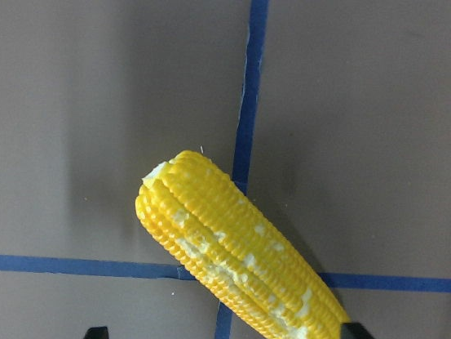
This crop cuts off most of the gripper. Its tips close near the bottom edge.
the corn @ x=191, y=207 left or right of hand ... left
the corn range from camera (cm) ... 17.8
the corn vertical alignment error from the tool axis, hand camera (cm) ... 5.0 up
